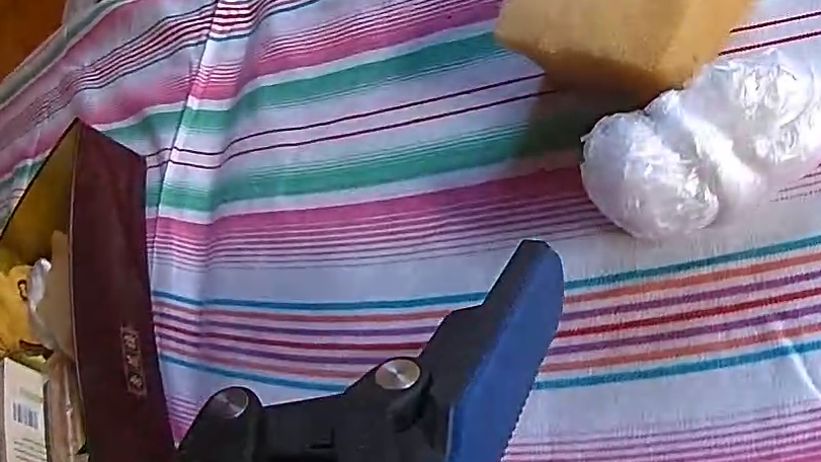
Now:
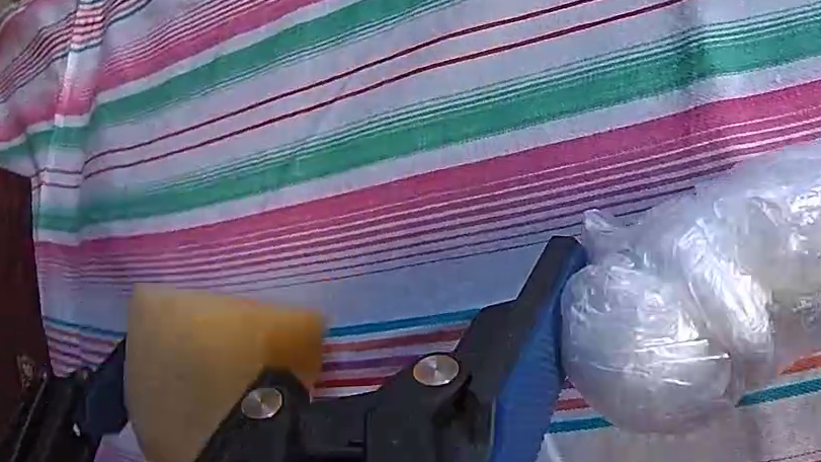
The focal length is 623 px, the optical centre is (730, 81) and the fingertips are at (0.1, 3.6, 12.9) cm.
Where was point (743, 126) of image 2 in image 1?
out of view
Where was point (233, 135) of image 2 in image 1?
[447, 115]
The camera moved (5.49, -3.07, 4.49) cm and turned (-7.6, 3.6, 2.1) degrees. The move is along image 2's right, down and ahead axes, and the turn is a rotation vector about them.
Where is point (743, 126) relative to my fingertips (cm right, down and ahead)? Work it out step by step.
Match in image 1: out of view, so can't triangulate
Depth by eye: about 15.1 cm
Right of the camera = (x - centre x) * depth / focal length = (743 - 730) * 15.1 / 623 = 0.3 cm
Down from the camera = (y - centre y) * depth / focal length = (126 - 81) * 15.1 / 623 = 1.1 cm
Offset = (right, down, depth) - fingertips = (0.3, 1.1, 15.1) - (0.1, 3.6, 12.9) = (0.2, -2.5, 2.2) cm
If I closed now, would that point be between the fingertips? no
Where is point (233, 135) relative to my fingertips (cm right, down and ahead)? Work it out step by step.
Match in image 1: (447, 115)
Lens distortion: too large to triangulate
Depth by eye: about 16.6 cm
Right of the camera: about -17.4 cm
Down from the camera: about 1.9 cm
Offset = (right, down, depth) - fingertips = (-17.4, 1.9, 16.6) - (0.1, 3.6, 12.9) = (-17.5, -1.7, 3.7) cm
If I closed now, would that point be between the fingertips? no
